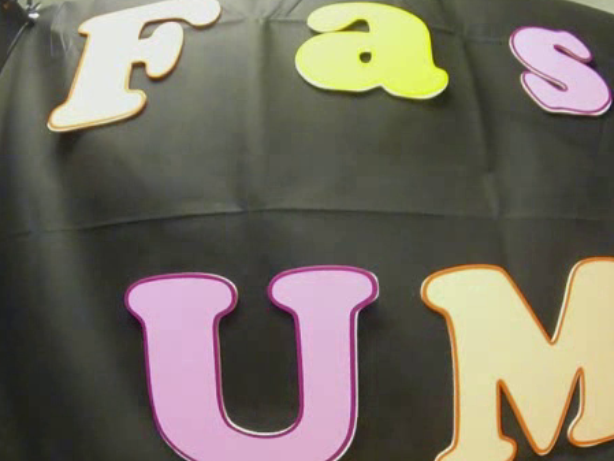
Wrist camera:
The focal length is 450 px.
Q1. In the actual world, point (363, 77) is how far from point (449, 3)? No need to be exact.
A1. about 28 cm

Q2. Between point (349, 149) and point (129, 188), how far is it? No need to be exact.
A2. about 30 cm

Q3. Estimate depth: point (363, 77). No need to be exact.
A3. about 60 cm

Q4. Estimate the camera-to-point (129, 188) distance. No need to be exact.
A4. about 56 cm

